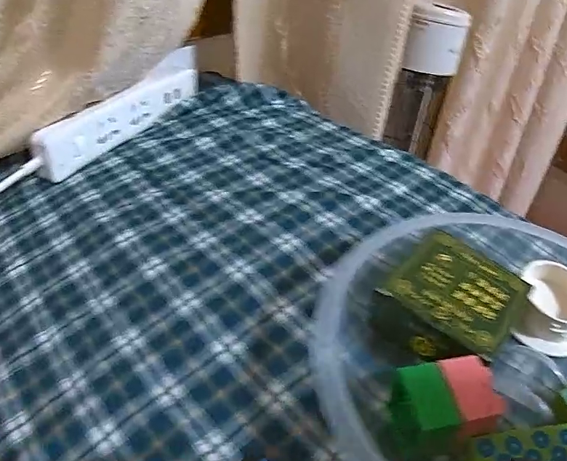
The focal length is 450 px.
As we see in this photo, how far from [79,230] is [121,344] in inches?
4.65

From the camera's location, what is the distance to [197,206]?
0.321 m

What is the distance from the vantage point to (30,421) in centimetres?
18.6

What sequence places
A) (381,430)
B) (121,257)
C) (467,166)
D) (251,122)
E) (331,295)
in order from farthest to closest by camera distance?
(467,166) → (251,122) → (121,257) → (331,295) → (381,430)

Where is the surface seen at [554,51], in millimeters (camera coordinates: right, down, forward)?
(736, -585, 1077)

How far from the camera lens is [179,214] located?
1.030 feet

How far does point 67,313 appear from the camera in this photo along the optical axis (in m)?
0.241

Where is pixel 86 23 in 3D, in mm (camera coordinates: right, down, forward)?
(-179, -190, 339)

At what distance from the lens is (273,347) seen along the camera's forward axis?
0.222m

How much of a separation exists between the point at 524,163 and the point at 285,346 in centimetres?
135.3

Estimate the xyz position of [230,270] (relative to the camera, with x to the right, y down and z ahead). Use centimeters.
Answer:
(-3.1, 2.3, 26.6)

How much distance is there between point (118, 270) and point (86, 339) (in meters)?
0.054

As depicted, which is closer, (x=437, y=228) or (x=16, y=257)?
(x=437, y=228)

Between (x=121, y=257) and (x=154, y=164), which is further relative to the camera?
(x=154, y=164)

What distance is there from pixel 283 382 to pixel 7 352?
165 mm

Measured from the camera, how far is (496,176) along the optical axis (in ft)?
4.041

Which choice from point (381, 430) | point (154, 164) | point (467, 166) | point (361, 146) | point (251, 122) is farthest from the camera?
point (467, 166)

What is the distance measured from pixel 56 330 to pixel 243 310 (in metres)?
0.112

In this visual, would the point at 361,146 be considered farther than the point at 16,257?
Yes

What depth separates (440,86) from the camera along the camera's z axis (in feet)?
2.048

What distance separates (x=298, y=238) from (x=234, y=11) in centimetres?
34.8

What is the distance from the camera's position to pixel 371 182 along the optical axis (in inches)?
13.91

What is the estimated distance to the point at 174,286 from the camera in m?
0.256
